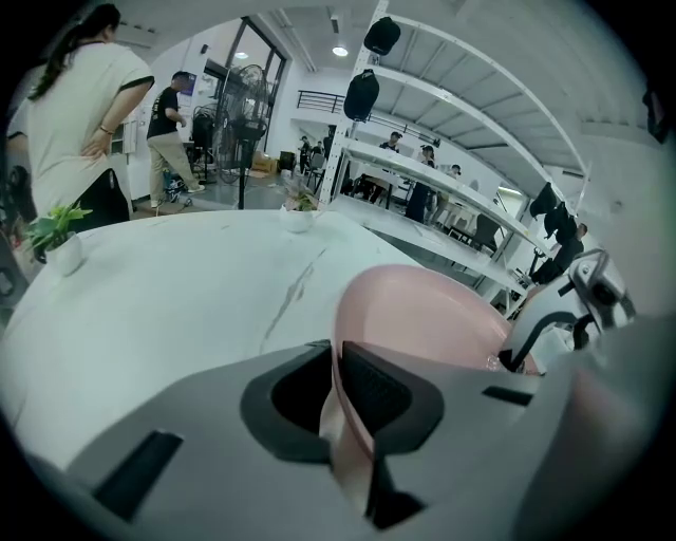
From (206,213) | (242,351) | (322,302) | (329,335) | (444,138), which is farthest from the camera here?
(444,138)

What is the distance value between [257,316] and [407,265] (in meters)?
0.183

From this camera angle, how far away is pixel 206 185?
2.036m

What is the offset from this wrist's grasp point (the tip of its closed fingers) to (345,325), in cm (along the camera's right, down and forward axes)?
(0.0, -0.2, 2.1)

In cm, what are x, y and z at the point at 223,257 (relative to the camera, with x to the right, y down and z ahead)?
(-14.8, -1.2, 18.2)

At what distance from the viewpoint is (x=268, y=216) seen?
1.056ft

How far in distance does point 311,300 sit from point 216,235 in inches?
7.64

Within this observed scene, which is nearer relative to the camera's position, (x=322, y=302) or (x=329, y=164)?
(x=322, y=302)

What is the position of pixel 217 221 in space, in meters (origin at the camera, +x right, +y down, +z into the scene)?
(-0.225, -0.085, 0.252)

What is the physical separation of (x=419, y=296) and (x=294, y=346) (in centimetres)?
16.1

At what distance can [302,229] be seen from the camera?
28.8 cm

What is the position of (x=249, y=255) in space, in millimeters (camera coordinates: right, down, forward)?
(-118, -15, 200)

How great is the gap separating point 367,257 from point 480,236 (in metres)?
1.862

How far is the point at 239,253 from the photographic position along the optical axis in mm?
197

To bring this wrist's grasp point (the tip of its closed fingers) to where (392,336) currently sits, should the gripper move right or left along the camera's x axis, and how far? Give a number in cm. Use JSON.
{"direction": "right", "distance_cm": 4.7}

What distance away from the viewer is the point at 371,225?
880mm

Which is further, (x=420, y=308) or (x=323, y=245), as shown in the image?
(x=323, y=245)

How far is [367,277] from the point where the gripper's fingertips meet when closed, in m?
0.074

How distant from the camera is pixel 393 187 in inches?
76.80

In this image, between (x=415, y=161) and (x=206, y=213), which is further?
(x=415, y=161)

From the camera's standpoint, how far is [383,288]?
0.597 ft

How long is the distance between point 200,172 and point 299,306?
3810 mm

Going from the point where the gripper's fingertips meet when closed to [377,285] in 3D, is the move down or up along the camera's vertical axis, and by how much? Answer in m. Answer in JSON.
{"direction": "up", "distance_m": 0.031}

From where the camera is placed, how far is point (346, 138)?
66.5 centimetres

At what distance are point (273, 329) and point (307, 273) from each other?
0.090 meters

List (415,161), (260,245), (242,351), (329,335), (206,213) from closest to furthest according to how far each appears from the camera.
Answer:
1. (242,351)
2. (329,335)
3. (260,245)
4. (206,213)
5. (415,161)

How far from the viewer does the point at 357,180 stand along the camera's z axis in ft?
5.566
